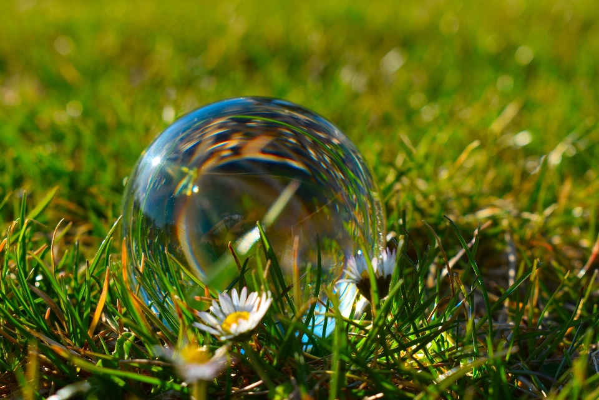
The estimated width of the transparent glass sphere is 0.078 m.
End to end, the white daisy near (235, 314) spans about 0.022 m.
The white daisy near (235, 314) lies at a distance from the dry brown grass blade near (100, 304) of about 0.052 m.
